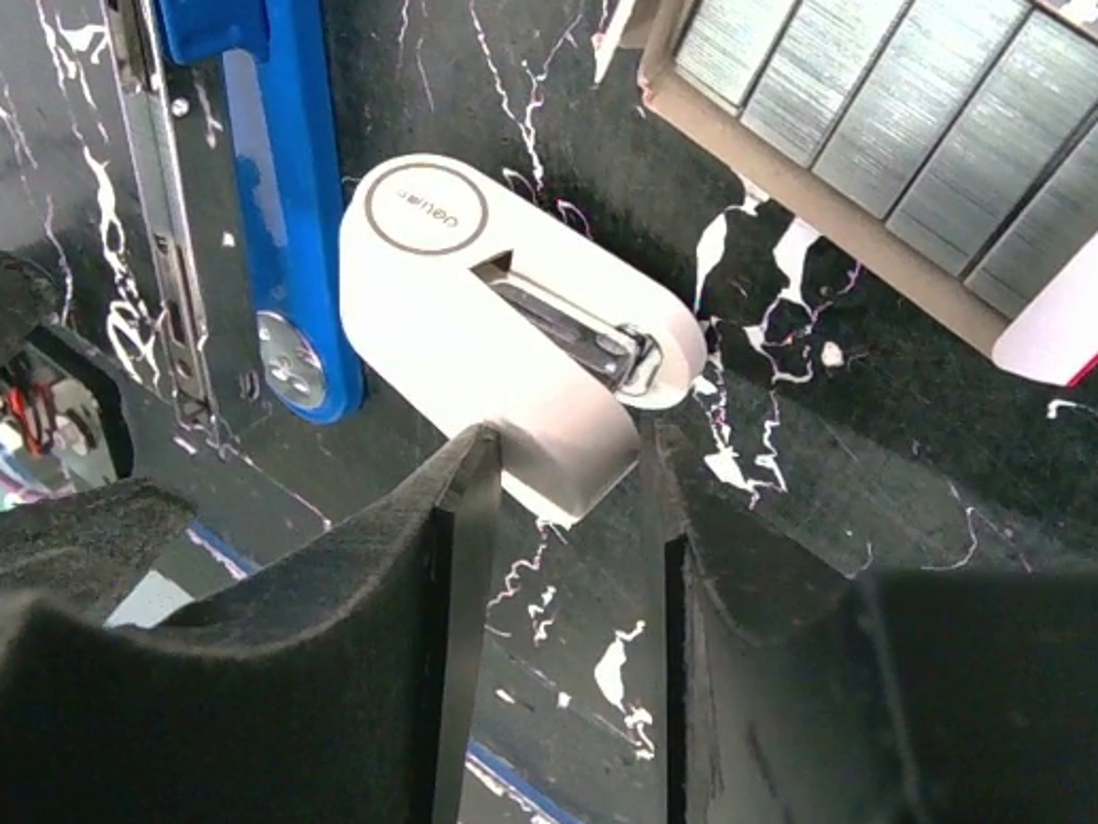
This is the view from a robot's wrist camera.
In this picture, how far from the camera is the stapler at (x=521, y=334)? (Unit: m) 0.148 meters.
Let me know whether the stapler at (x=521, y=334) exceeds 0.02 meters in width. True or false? True.
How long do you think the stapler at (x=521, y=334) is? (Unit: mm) 60 millimeters.
